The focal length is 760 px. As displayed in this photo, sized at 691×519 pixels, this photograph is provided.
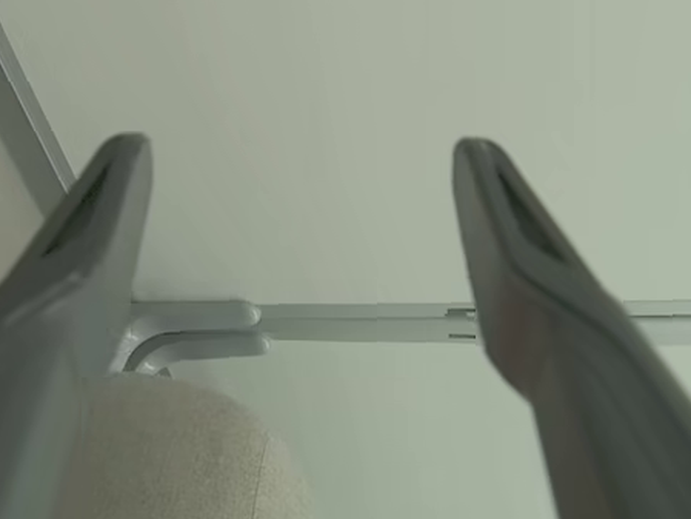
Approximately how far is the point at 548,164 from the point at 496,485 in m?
0.62

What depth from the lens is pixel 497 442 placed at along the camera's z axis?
1.10 meters

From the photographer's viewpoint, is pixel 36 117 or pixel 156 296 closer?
pixel 36 117

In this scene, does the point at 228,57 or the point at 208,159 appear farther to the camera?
the point at 208,159

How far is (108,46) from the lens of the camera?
0.66m

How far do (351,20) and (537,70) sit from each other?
0.17 meters

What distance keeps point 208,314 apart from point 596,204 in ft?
1.53

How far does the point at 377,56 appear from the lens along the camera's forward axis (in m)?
0.64

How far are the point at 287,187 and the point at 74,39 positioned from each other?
25.8 cm

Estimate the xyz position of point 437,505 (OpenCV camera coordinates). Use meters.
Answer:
(0.139, 0.372, 1.258)

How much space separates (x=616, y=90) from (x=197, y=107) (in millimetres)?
378

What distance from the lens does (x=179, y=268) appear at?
0.89 metres

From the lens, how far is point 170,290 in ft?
3.03

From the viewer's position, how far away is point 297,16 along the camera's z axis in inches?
24.37

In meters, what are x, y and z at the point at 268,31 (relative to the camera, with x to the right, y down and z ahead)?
(-0.066, -0.199, 0.633)

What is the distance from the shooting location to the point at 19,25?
646 millimetres

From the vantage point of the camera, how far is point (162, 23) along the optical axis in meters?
0.63

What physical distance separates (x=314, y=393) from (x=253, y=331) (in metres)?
0.15

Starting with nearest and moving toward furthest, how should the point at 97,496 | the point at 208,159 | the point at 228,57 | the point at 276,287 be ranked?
the point at 97,496 < the point at 228,57 < the point at 208,159 < the point at 276,287

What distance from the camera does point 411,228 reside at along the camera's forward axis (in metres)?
0.81

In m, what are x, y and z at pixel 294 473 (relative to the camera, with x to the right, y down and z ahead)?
(-0.045, 0.183, 0.695)

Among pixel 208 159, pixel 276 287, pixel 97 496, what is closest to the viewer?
pixel 97 496

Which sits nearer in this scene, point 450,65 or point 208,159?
point 450,65
